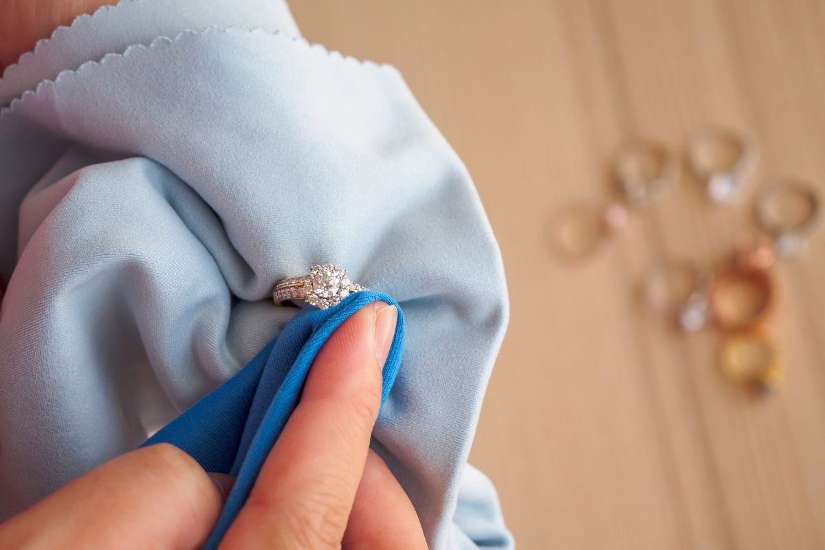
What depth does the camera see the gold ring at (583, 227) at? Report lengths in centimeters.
Roughly 27.9 cm.

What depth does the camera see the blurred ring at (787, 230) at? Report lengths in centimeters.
Roughly 27.3 cm.

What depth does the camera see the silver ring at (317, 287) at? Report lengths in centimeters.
Roughly 18.3 cm.

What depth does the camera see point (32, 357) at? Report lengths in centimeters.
Roughly 18.4 cm.

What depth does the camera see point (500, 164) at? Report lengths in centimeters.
Roughly 28.1 cm.

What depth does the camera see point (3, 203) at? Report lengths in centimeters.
Roughly 21.1 cm.

